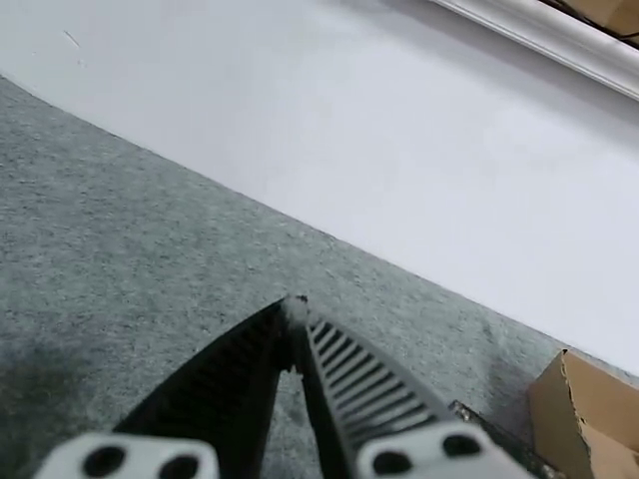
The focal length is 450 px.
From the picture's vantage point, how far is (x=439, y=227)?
18.88 inches

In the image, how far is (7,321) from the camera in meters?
0.255

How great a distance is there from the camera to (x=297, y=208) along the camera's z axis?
49.8 cm

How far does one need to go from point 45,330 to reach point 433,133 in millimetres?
363

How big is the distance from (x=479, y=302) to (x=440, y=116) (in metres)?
0.213

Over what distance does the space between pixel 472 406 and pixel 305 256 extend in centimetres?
19.5

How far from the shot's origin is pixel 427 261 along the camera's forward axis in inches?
19.61

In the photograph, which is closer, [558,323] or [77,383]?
[77,383]

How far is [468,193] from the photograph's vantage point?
18.13 inches

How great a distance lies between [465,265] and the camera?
19.39 inches

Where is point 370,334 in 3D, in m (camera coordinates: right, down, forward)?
(0.043, 0.079, 0.376)

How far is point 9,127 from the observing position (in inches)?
17.14

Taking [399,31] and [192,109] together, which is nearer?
[399,31]

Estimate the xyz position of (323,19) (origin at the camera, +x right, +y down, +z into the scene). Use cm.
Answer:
(0.5, -20.6, 42.2)

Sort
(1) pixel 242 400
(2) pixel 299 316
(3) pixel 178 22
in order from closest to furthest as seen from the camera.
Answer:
(1) pixel 242 400 → (2) pixel 299 316 → (3) pixel 178 22

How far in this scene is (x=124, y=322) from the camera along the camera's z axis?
0.287 metres

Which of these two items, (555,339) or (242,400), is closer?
(242,400)

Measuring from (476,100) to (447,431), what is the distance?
1.336 ft

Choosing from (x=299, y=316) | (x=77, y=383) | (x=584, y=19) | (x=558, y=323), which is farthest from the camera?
(x=558, y=323)

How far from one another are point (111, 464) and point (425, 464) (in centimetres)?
4.9

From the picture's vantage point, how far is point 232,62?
0.450m

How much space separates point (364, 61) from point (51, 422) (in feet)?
1.233

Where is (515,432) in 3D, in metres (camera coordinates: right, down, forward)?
(0.150, 0.147, 0.345)
